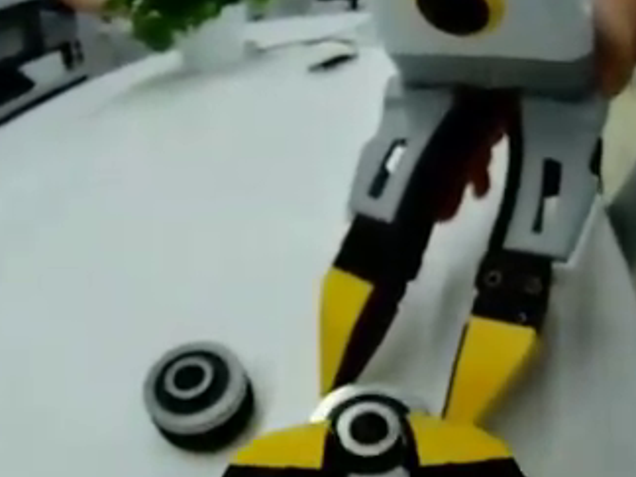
please estimate depth for the spot at (x=73, y=307)

21.8cm

Looking at this photo, what's the depth of the spot at (x=230, y=395)?

14.0cm

Which lies at a shorter distance from the camera: the spot at (x=28, y=430) or the spot at (x=250, y=73)?

The spot at (x=28, y=430)

What depth would a depth sensor at the camera report for the spot at (x=238, y=291)?

21.4cm

From this vantage point, how far off is the spot at (x=432, y=91)?

14.7cm

Tell me the distance from the camera to the spot at (x=52, y=446).

13.9cm

